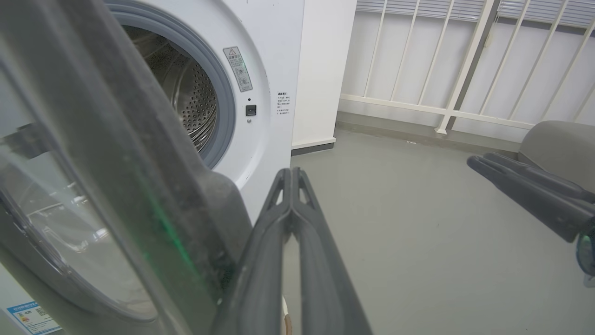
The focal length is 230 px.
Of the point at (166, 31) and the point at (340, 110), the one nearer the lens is the point at (166, 31).
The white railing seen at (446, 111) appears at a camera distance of 67 in.
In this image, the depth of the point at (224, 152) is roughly 19 in.
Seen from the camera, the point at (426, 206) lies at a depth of 40 in.
